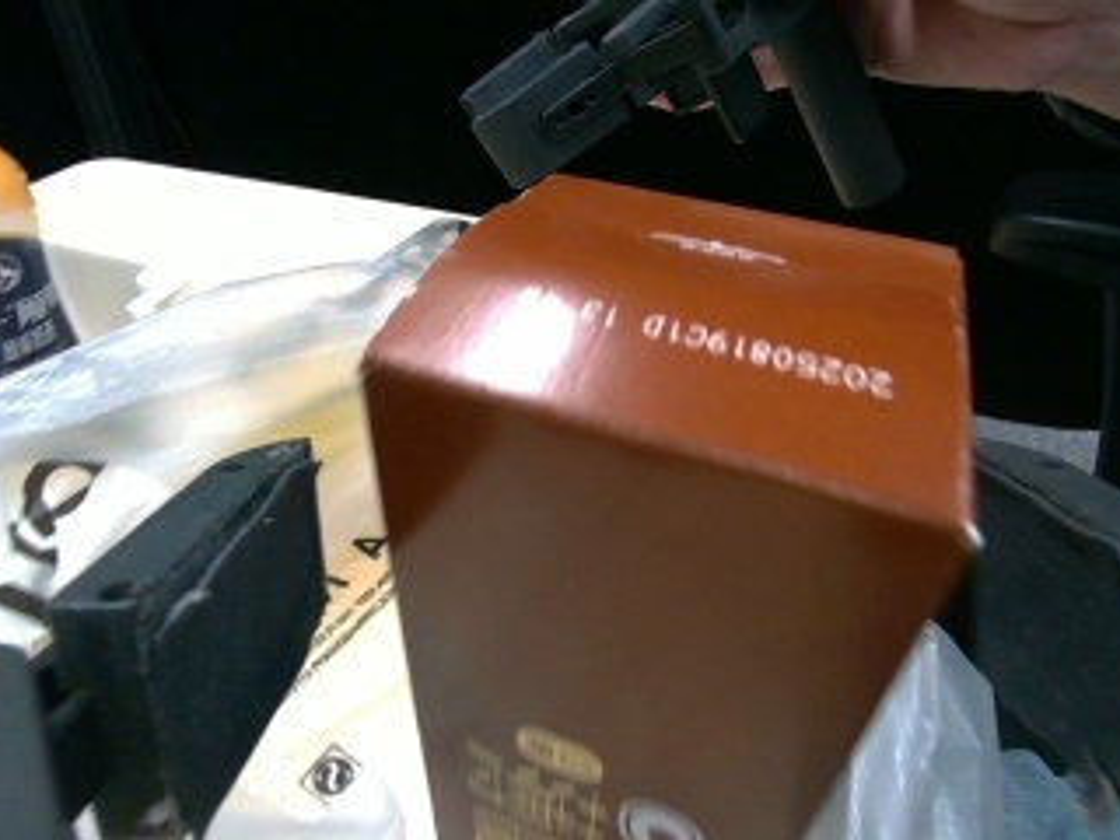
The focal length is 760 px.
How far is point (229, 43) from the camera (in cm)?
113.7
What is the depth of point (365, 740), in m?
0.237
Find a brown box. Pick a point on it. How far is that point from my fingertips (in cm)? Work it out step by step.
Where the fingertips would meet: at (635, 470), depth ≈ 11.4 cm
Brown box: at (666, 369), depth ≈ 6.7 cm
Ahead = object depth - fingertip depth = 6.7 - 11.4 = -4.7 cm
Right of the fingertips ≈ -0.1 cm
Down from the fingertips ≈ -1.2 cm
Distance = √(ahead² + right² + down²) = √((-4.7)² + (-0.1)² + (-1.2)²) = 4.9 cm
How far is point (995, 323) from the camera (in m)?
1.030
